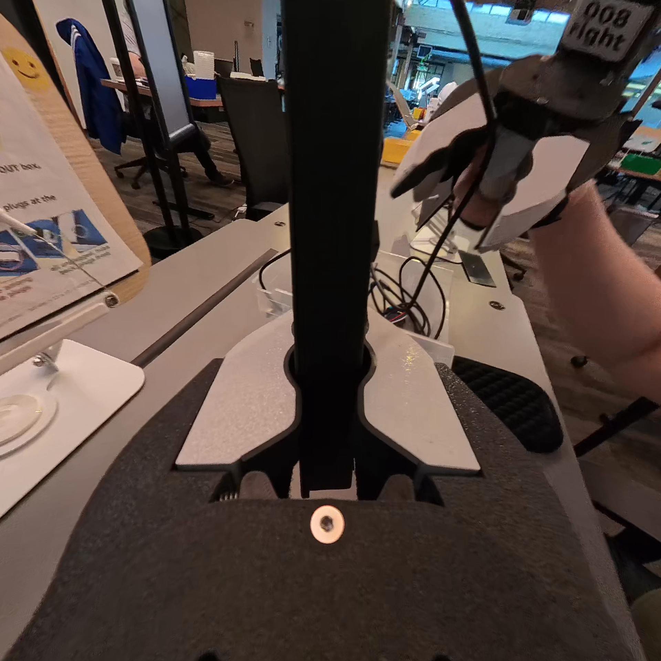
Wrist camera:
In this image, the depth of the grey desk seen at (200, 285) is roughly 53 centimetres.
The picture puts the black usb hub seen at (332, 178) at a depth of 6 centimetres.
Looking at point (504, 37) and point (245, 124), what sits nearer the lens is point (245, 124).
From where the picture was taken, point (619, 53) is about 17 centimetres away.
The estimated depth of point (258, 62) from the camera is 360 centimetres.
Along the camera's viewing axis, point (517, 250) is 281 centimetres out.
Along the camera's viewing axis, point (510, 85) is 18 centimetres out.
